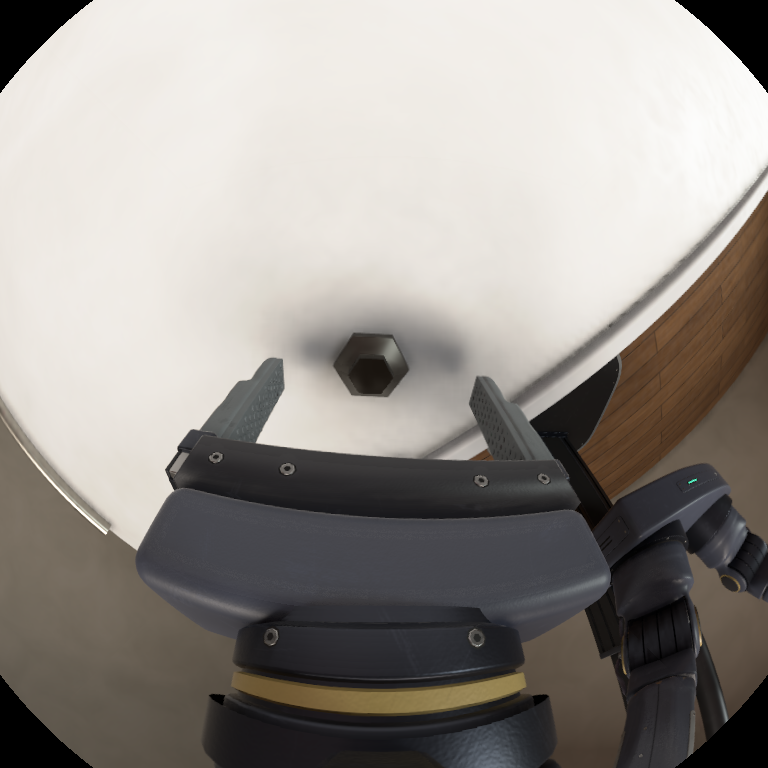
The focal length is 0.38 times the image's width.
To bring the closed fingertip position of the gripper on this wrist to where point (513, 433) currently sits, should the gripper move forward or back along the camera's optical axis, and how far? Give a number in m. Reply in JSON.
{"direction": "back", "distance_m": 0.050}

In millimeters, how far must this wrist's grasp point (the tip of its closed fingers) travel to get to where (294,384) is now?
70

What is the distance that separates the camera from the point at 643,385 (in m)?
1.086

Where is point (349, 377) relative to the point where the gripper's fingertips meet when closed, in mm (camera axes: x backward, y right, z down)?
(-13, -19, -3)

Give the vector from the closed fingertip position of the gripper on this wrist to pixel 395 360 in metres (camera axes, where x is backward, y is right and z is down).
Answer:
(-0.017, 0.010, -0.014)

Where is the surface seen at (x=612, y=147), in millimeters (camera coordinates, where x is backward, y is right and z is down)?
(-110, 162, -168)

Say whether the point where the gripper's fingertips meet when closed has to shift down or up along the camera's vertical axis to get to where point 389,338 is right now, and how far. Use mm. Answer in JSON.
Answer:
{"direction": "up", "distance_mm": 27}

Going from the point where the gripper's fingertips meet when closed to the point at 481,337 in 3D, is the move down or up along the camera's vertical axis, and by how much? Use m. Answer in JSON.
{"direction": "up", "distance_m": 0.030}

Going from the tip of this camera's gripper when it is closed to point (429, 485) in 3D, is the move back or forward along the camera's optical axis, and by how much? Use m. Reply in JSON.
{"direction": "back", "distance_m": 0.095}

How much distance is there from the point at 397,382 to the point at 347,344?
0.041 m

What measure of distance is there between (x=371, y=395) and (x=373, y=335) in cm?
4.2

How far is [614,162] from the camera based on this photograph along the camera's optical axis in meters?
0.115

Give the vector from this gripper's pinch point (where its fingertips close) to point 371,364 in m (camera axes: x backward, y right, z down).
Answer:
(-0.009, -0.005, -0.010)

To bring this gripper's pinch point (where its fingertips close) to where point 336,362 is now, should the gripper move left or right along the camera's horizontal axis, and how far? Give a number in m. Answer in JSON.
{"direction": "left", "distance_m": 0.028}

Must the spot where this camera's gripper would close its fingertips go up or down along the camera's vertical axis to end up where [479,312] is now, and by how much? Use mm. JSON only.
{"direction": "up", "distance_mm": 45}

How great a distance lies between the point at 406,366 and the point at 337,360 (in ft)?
0.146

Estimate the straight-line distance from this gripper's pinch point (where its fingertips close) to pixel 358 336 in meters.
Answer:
0.033

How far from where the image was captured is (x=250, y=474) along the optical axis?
65 millimetres

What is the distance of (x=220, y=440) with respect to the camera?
0.073 m

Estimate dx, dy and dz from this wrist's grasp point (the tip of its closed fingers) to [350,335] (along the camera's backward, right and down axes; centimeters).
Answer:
(-1.9, -1.9, -3.0)
